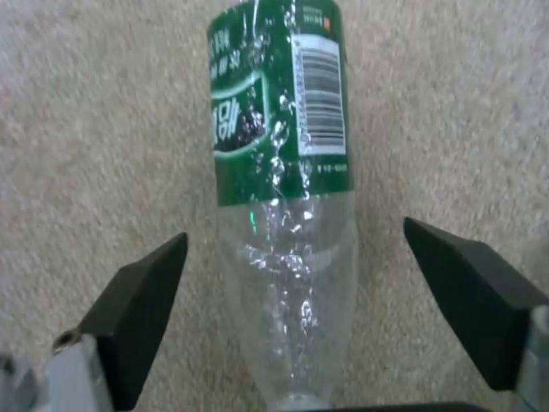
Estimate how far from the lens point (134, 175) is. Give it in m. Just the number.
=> 0.150
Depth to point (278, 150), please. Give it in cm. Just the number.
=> 9.9
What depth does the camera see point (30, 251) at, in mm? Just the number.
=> 144
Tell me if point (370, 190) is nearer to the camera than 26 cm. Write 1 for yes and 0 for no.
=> 1
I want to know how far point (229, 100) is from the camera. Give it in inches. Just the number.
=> 4.1
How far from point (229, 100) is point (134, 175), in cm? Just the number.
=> 7.7
